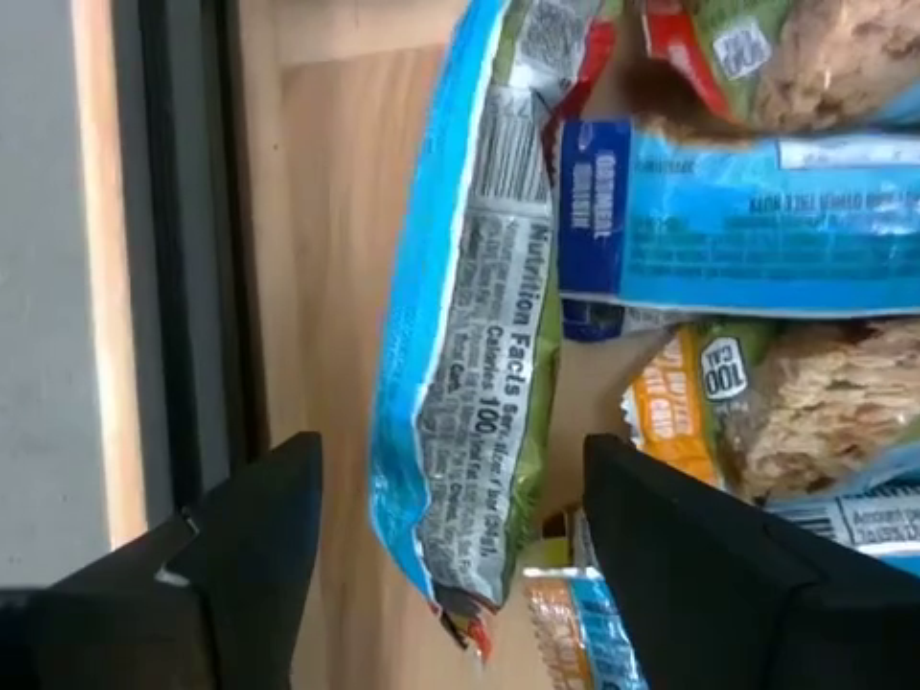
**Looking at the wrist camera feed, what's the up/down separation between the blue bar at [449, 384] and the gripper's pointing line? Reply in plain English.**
Looking through the wrist camera, the vertical separation between the gripper's forward line and the blue bar at [449, 384] is 1.4 centimetres up.

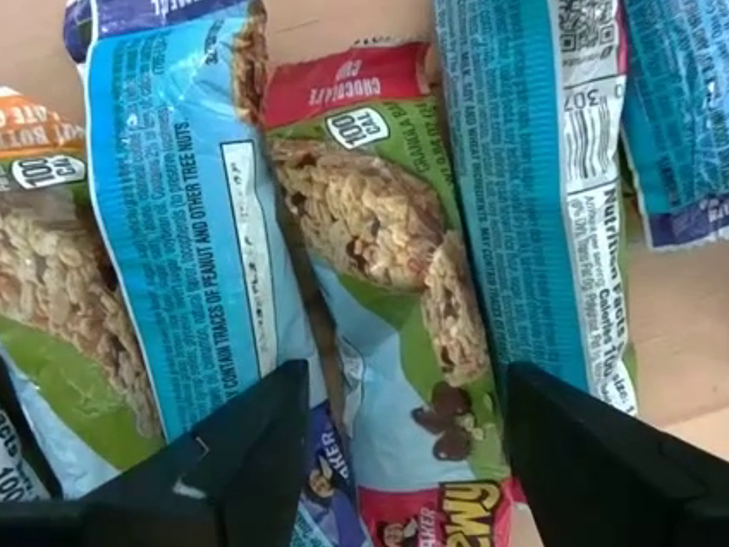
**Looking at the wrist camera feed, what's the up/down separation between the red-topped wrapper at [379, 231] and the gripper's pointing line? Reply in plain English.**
Looking through the wrist camera, the vertical separation between the gripper's forward line and the red-topped wrapper at [379, 231] is 3.1 centimetres up.

